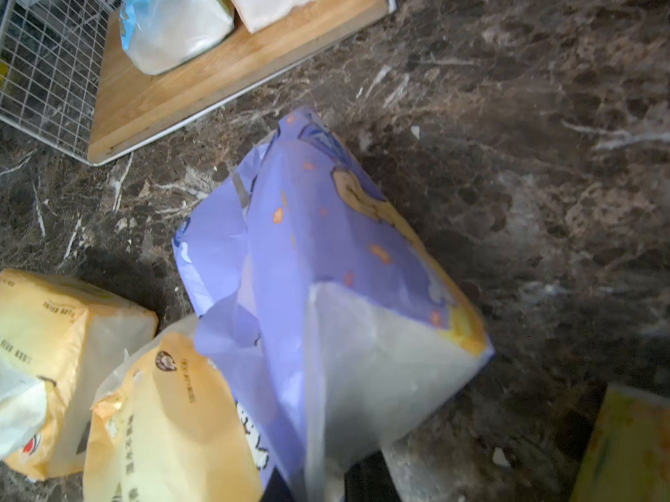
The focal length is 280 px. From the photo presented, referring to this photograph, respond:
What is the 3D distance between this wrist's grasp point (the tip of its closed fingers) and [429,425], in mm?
64

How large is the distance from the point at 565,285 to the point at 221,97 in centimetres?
24.8

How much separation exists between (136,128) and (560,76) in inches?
12.00

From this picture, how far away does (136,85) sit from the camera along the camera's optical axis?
0.26m

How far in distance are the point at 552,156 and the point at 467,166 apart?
0.04 meters

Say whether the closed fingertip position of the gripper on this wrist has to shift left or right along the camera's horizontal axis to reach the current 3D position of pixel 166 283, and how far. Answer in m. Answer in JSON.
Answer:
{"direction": "left", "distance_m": 0.126}

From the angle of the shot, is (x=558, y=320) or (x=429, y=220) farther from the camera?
(x=429, y=220)

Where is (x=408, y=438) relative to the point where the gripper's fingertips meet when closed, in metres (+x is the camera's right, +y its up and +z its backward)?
(0.037, -0.030, -0.039)

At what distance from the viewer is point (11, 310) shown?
180 mm

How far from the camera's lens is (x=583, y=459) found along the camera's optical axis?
10.8 cm

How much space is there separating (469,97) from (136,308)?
245 mm

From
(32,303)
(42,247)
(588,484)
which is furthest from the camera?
(42,247)

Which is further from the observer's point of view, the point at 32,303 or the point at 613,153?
the point at 32,303

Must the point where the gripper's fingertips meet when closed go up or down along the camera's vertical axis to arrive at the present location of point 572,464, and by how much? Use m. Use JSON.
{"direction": "down", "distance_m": 0.026}

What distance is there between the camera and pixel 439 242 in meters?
0.15

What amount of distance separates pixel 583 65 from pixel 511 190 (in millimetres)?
69

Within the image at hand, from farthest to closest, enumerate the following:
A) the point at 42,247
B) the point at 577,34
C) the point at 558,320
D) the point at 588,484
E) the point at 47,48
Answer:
the point at 47,48
the point at 42,247
the point at 577,34
the point at 558,320
the point at 588,484

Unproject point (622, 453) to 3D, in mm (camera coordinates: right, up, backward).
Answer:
(90, -59, -90)

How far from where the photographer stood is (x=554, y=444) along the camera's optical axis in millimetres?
115

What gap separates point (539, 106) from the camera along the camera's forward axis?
0.15 m

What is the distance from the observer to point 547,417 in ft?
0.39

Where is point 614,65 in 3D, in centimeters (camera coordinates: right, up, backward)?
(13.4, 8.4, -14.3)

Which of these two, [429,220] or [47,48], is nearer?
[429,220]

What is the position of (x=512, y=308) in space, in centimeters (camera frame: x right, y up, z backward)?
(8.2, -2.5, -13.2)

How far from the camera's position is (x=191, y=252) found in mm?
117

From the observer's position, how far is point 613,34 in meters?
0.15

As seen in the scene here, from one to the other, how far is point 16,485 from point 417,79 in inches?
16.37
